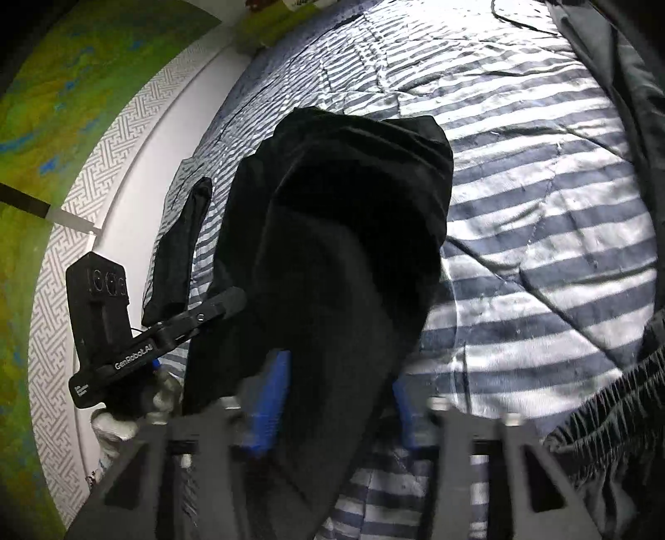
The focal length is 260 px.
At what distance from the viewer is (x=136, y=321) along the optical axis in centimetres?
58.4

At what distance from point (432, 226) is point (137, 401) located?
8.25 inches

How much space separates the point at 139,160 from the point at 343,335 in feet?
2.90

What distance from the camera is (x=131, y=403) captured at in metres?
0.12

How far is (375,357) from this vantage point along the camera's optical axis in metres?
0.12

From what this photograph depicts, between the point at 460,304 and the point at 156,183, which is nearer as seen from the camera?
the point at 460,304

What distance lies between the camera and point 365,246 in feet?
0.44

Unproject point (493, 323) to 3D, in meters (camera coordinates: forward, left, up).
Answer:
(0.101, -0.074, -0.017)

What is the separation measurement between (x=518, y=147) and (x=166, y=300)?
1.496ft

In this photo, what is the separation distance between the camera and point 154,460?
0.05 metres

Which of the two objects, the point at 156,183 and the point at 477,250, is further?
the point at 156,183

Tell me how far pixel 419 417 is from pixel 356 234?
97mm

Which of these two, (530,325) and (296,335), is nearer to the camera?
(530,325)

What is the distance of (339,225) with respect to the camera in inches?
5.43

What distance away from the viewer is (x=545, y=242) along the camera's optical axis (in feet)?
0.30

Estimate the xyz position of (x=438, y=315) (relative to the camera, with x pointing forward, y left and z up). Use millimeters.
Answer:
(119, -52, -15)

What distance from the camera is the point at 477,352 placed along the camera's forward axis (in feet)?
0.34
